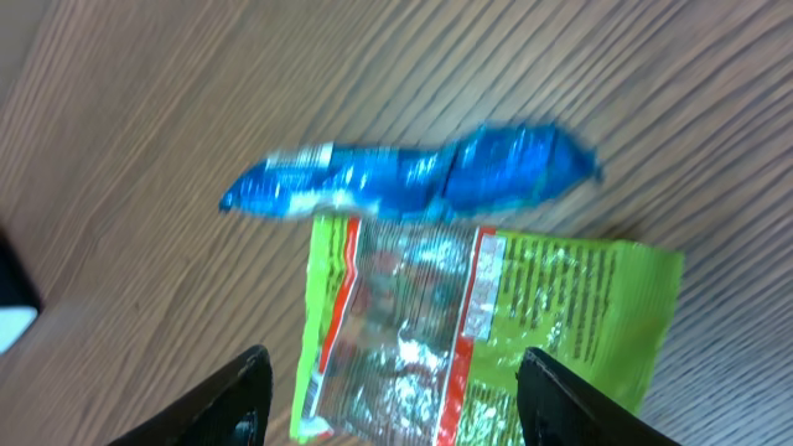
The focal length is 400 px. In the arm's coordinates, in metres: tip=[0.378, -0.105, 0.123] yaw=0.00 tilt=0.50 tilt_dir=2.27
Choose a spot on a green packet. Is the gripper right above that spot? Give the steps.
Green packet: at (436, 297)
Going straight down, the gripper lands at: (470, 276)
Gap right in the picture ≈ -0.018 m
Gap up in the picture ≈ -0.013 m
Picture right, in the arm's axes = (cos(yaw), sin(yaw)) = (cos(0.00), sin(0.00)) = (1.000, 0.000)
Picture up, in the arm's axes = (-sin(yaw), cos(yaw)) = (0.000, 1.000)
Move = gap right × picture right + gap up × picture up = -0.018 × (1.000, 0.000) + (-0.013) × (0.000, 1.000) = (-0.018, -0.013) m
New position = tip + move = (0.378, -0.105) + (-0.018, -0.013) = (0.360, -0.118) m
Length of the move = √((-0.018)² + (-0.013)²) = 0.022 m
Lined up (within 0.02 m)? 0.022 ≥ 0.02, so no
